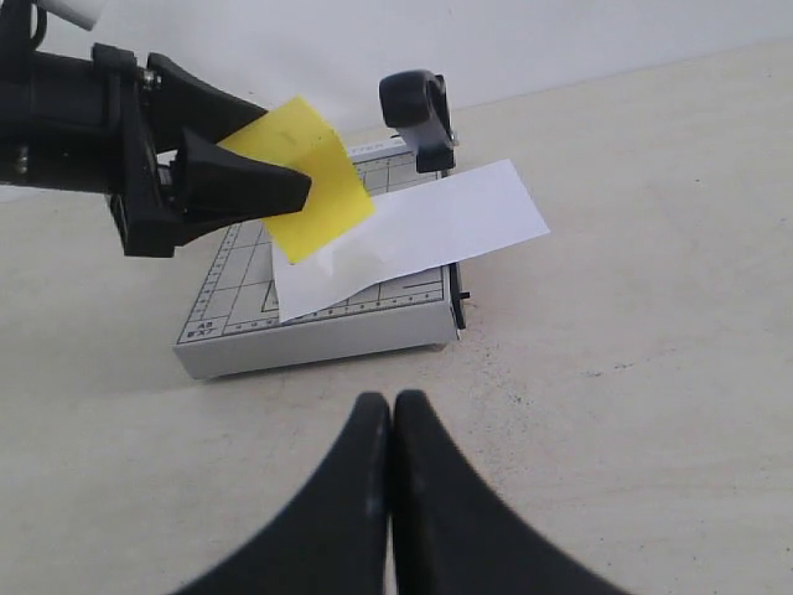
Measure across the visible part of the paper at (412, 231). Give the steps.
Real span ≈ 17.4 cm
Opposite edges: (275, 277), (527, 193)
Span in the image = sqrt((527 - 275)^2 + (277 - 193)^2) = 266 px
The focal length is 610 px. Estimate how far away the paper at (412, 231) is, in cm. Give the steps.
Depth = focal length * real span / span in the image = 610 * 17.4 / 266 = 39.9 cm
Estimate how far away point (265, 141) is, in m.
0.320
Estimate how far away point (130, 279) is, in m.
0.544
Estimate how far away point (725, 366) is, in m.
0.317
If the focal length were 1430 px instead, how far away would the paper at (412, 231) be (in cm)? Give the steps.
Depth = focal length * real span / span in the image = 1430 * 17.4 / 266 = 93.5 cm
